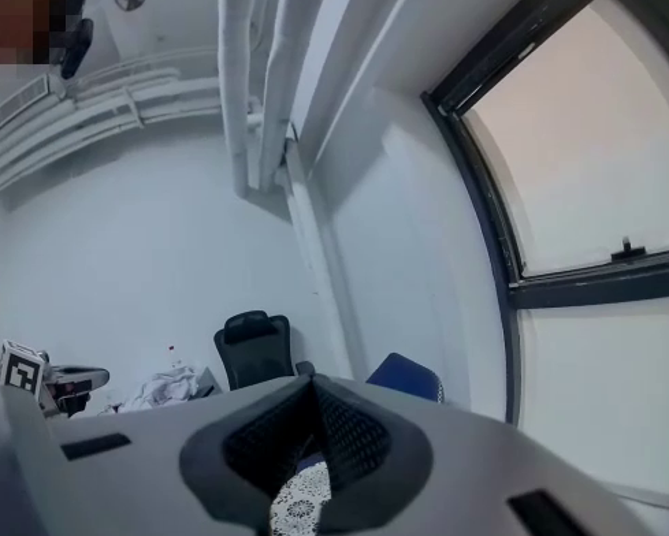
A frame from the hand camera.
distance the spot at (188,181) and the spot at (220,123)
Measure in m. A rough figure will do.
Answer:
Straight line: 0.66m.
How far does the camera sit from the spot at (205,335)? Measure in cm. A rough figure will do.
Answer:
I'd estimate 121cm.
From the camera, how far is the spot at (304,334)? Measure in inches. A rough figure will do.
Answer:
57in, roughly.
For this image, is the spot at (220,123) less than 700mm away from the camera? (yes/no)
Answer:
no
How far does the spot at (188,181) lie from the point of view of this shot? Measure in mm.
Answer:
Estimated at 1326mm.
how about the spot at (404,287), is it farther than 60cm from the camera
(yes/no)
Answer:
yes
